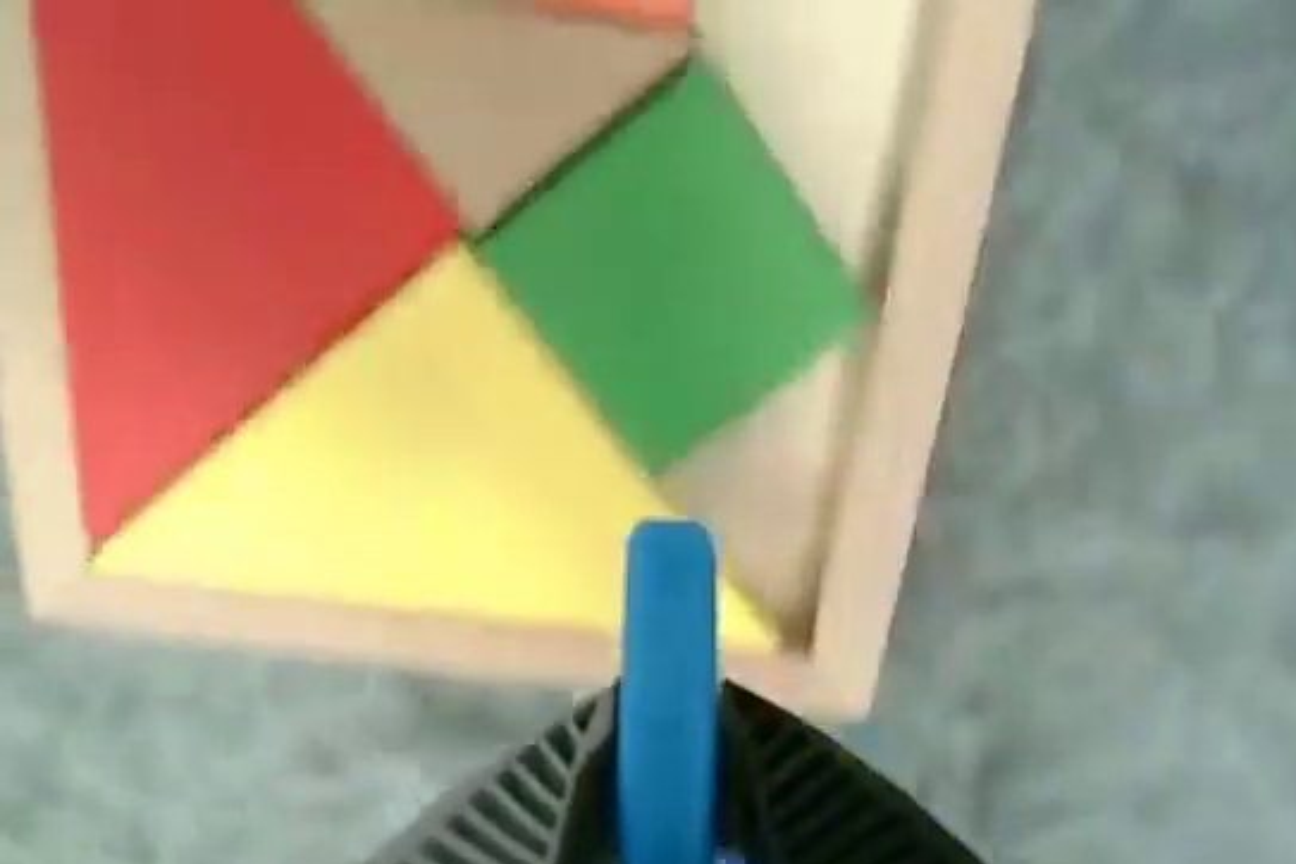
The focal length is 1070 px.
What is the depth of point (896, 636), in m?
0.167
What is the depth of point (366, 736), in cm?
17.3
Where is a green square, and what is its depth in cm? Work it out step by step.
Position in the image: (667, 273)
Opposite edges: (583, 149), (774, 388)
Span in the image = √((774 − 583)² + (388 − 149)²) = 306 px
Physical span ≈ 3.8 cm
Distance from the camera = focal length × physical span ÷ span in the image = 1070 × 3.8 ÷ 306 = 13.3 cm
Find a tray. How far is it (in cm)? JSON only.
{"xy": [929, 332], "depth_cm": 14.1}
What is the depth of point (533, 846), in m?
0.099
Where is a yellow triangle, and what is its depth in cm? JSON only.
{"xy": [395, 476], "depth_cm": 14.9}
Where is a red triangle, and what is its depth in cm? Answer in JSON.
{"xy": [204, 216], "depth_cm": 13.6}
